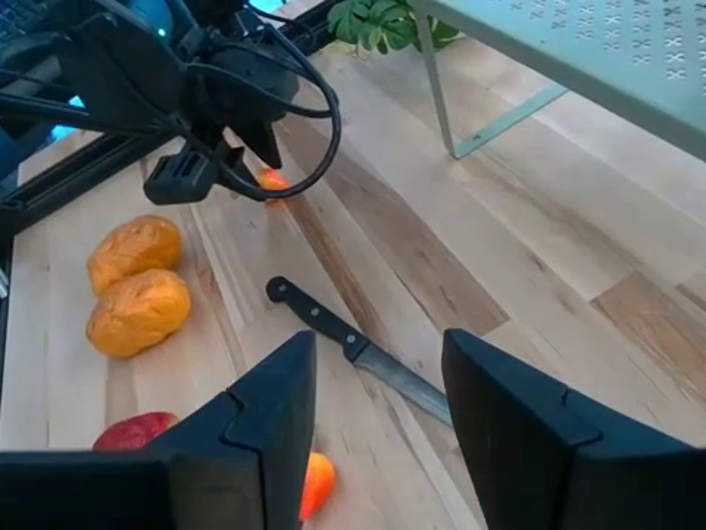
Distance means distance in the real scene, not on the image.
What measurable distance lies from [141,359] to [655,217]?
1.327 ft

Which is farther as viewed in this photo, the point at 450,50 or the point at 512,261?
the point at 450,50

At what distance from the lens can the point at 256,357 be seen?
0.361m

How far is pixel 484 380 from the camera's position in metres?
0.082

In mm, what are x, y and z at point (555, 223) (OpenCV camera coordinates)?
(145, -30, 345)

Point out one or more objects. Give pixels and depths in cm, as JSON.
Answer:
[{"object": "knife", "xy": [355, 351], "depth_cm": 32.7}]

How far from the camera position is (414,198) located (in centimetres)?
40.6

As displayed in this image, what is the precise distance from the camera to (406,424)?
29.4 cm

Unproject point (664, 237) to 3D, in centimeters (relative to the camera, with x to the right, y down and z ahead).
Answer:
(20.2, -1.8, 31.3)

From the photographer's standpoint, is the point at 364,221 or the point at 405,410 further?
the point at 364,221

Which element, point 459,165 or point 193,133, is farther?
point 459,165

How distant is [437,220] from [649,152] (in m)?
0.161

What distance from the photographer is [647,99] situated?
0.608 feet

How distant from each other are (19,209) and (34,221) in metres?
0.021

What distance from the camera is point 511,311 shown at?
31.6 centimetres

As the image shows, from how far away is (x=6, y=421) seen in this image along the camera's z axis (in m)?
0.405

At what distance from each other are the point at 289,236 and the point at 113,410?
0.202 metres

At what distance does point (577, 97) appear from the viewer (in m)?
0.412
